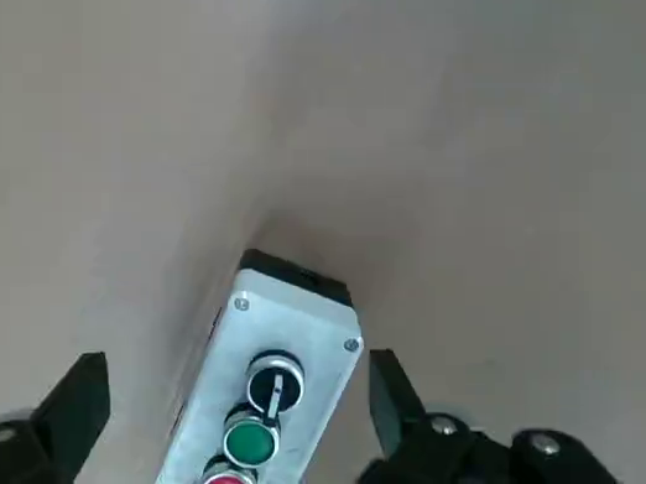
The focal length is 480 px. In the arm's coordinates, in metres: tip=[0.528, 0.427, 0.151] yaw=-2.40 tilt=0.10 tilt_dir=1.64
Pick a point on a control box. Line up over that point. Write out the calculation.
Control box: at (285, 347)
Going straight down, the gripper lands at: (270, 234)
Gap right in the image ≈ 0.011 m
Gap up in the image ≈ -0.037 m
Image right, in the arm's axes = (cos(yaw), sin(yaw)) = (cos(-2.40), sin(-2.40)) = (-0.737, -0.675)
Image up, in the arm's axes = (-sin(yaw), cos(yaw)) = (0.675, -0.737)
Move = gap right × image right + gap up × image up = 0.011 × (-0.737, -0.675) + (-0.037) × (0.675, -0.737) = (-0.033, 0.020) m
Target = tip + move = (0.528, 0.427) + (-0.033, 0.020) = (0.495, 0.447) m
Distance to move = √((-0.033)² + 0.020²) = 0.039 m
Lined up to begin with (within 0.02 m)? 0.039 ≥ 0.02, so no
